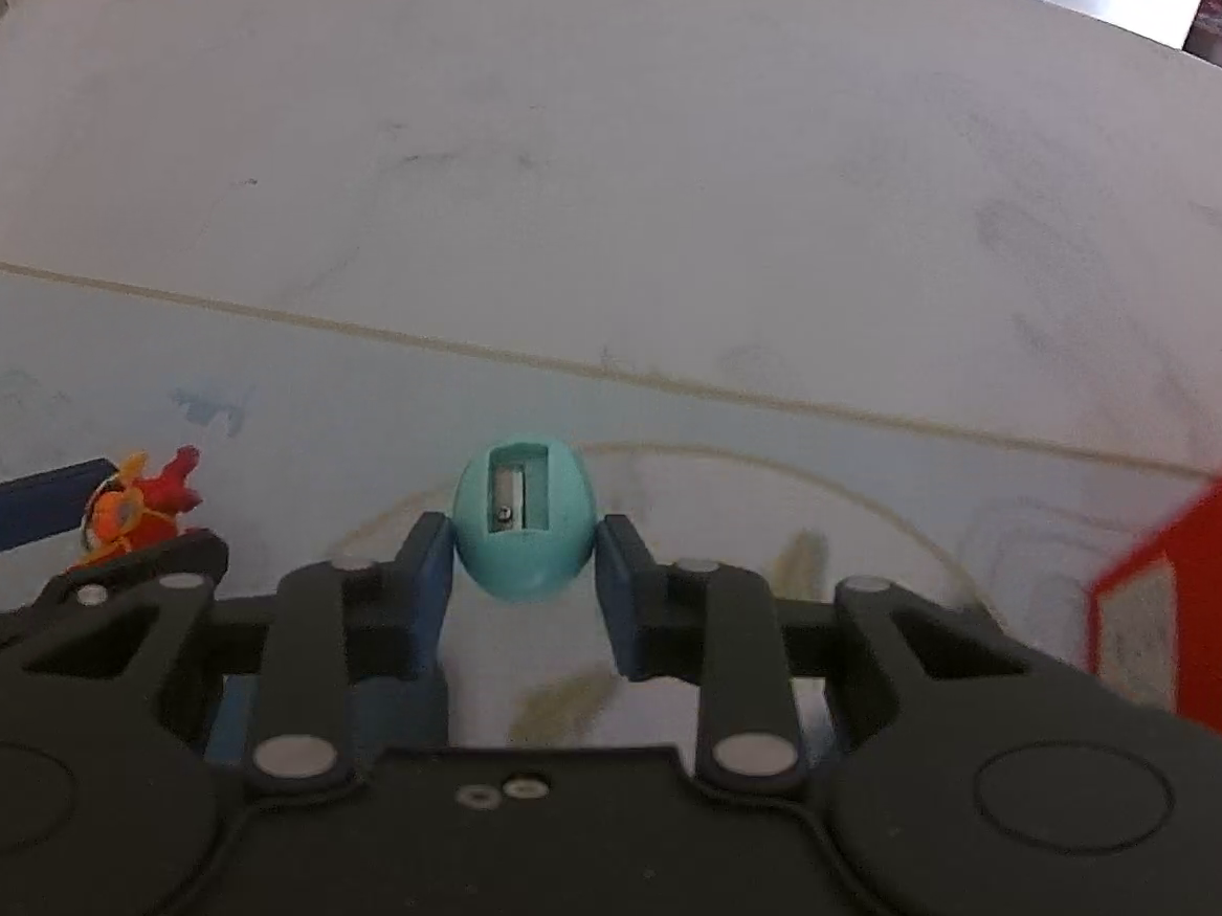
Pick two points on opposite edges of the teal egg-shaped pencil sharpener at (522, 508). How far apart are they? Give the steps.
Physical span: about 3.1 cm
Edges: (508, 440), (542, 599)
Span in the image = sqrt((542 - 508)^2 + (599 - 440)^2) = 163 px
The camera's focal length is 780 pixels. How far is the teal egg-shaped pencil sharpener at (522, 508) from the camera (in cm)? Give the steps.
Depth = focal length * physical span / span in the image = 780 * 3.1 / 163 = 14.8 cm
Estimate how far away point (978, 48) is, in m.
0.314
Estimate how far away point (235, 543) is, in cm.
21.9
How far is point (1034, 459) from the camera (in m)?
0.204
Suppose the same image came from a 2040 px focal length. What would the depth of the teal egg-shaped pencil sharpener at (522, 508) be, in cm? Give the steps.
Depth = focal length * physical span / span in the image = 2040 * 3.1 / 163 = 38.8 cm
